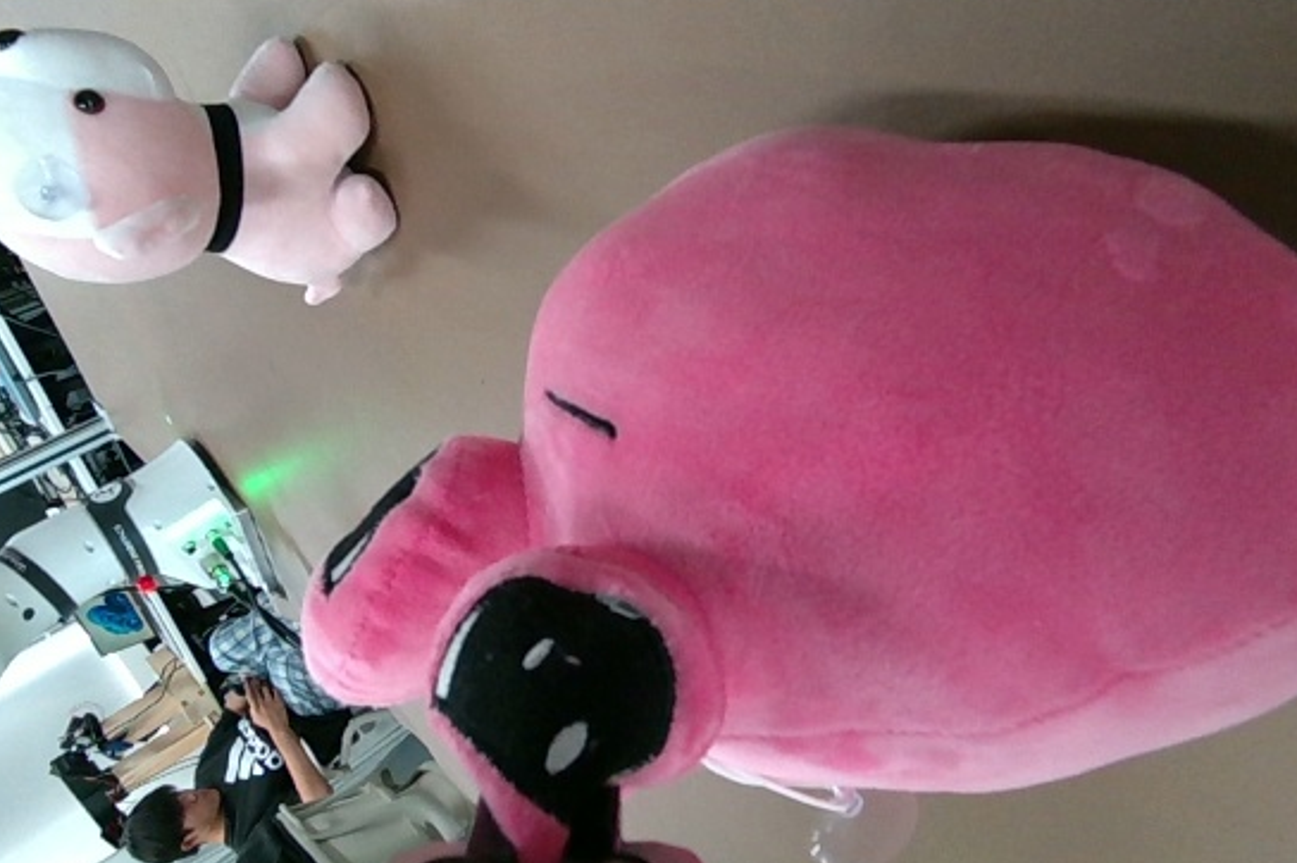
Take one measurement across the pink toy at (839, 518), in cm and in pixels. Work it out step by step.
Real span: about 12.9 cm
Opposite edges: (709, 163), (939, 789)
Span in pixels = sqrt((939 - 709)^2 + (789 - 163)^2) = 667 px
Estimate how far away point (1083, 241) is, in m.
0.159
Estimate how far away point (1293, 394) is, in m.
0.144
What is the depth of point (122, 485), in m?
1.138
